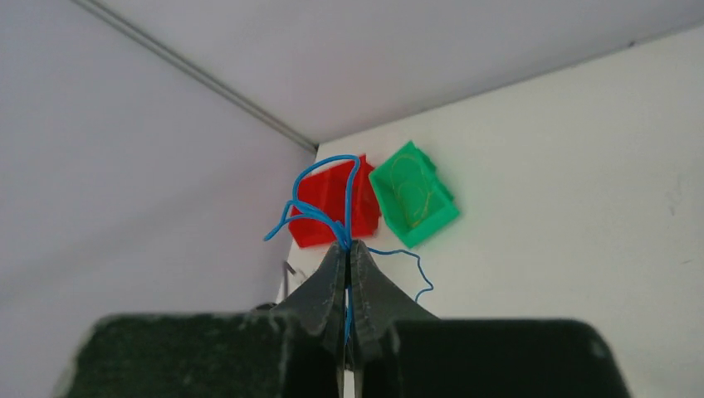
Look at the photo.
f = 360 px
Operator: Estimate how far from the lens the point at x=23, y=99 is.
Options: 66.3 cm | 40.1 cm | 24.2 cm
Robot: 66.3 cm
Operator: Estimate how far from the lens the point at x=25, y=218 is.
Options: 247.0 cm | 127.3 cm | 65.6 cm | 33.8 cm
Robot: 65.6 cm
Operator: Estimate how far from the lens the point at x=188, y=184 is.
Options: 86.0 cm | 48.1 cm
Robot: 86.0 cm
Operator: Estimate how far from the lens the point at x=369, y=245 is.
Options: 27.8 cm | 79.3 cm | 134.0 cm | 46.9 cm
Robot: 79.3 cm
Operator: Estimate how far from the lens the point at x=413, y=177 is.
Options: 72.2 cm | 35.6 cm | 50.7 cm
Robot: 72.2 cm
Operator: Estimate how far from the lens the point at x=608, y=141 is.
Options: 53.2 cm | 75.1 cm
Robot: 53.2 cm
